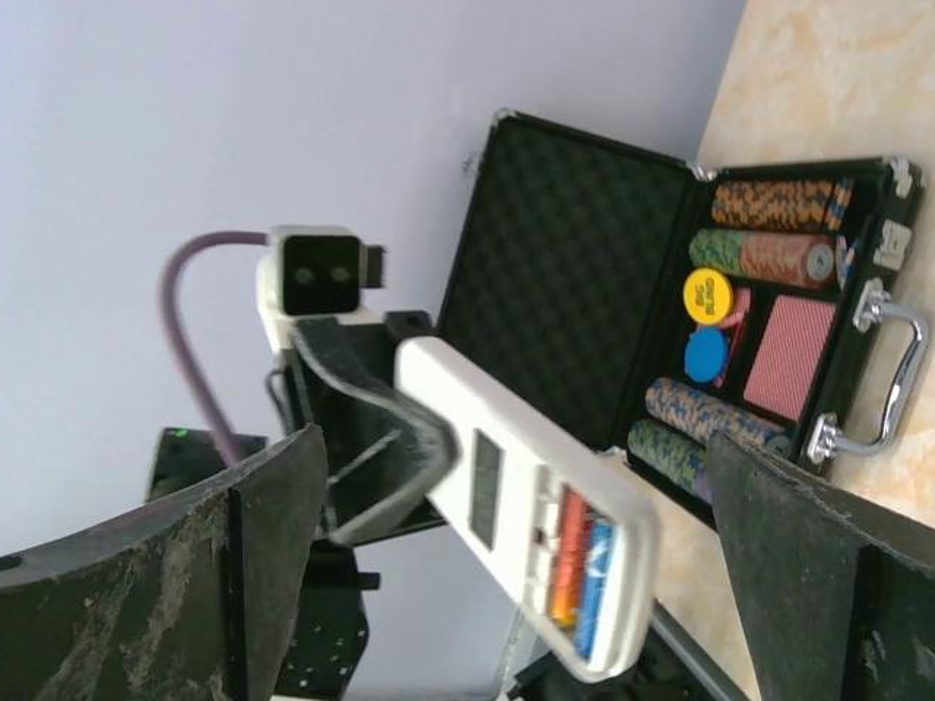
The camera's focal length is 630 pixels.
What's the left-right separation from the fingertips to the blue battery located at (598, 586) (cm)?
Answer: Roughly 2 cm to the right.
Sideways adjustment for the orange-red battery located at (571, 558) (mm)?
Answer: 14 mm to the right to line up with the orange-red battery located at (571, 558).
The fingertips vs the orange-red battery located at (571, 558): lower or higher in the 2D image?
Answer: The fingertips are higher in the 2D image.
